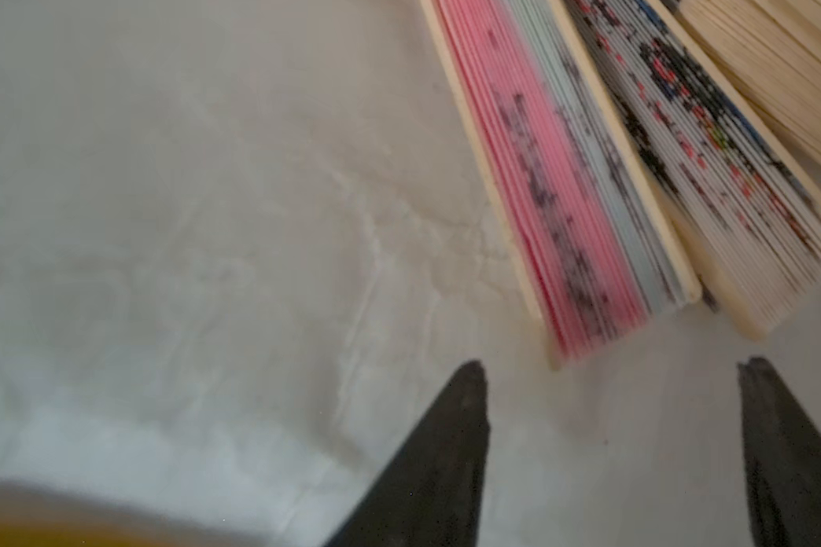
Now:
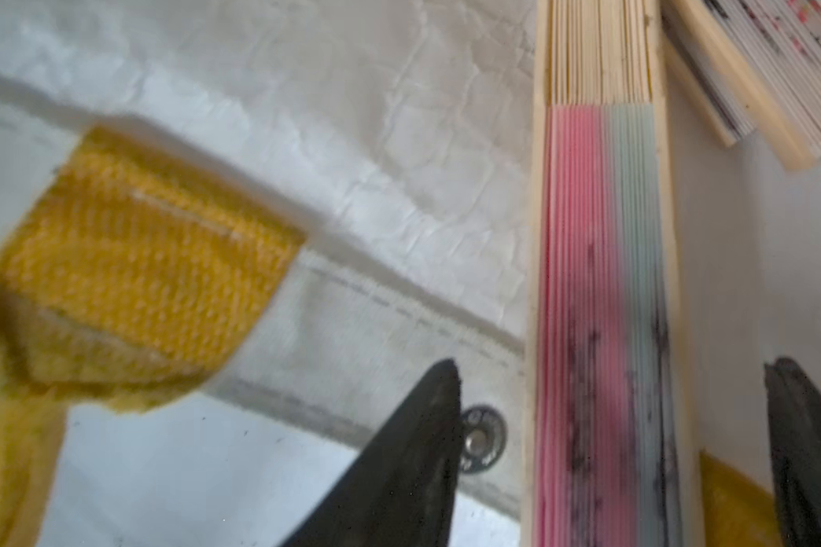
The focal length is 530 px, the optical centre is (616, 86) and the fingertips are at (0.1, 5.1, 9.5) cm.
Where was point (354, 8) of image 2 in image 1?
[299, 255]
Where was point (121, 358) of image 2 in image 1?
out of view
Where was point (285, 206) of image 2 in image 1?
[210, 541]
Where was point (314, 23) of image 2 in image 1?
[251, 291]
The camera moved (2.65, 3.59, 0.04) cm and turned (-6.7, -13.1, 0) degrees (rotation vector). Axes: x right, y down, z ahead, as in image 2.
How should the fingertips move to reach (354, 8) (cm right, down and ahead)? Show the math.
Match in image 1: (299, 255)
Lens distortion: small, but non-square pixels can throw off triangulation
Depth ≈ 12.2 cm
Right of the camera = (x - centre x) × depth / focal length = (354 - 616) × 12.2 / 530 = -6.0 cm
Down from the camera = (y - centre y) × depth / focal length = (8 - 86) × 12.2 / 530 = -1.8 cm
Offset = (right, down, depth) - fingertips = (-6.0, -1.8, 12.2) - (0.1, 5.1, 9.5) = (-6.1, -6.9, 2.7) cm
Would the fingertips close on that exact spot? no
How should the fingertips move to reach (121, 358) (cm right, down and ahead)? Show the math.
Match in image 1: out of view, so can't triangulate
Depth ≈ 9.2 cm
Right of the camera ≈ -8.6 cm
Down from the camera ≈ 4.4 cm
Offset = (right, down, depth) - fingertips = (-8.6, 4.4, 9.2) - (0.1, 5.1, 9.5) = (-8.7, -0.7, -0.3) cm
Would the fingertips close on that exact spot? no
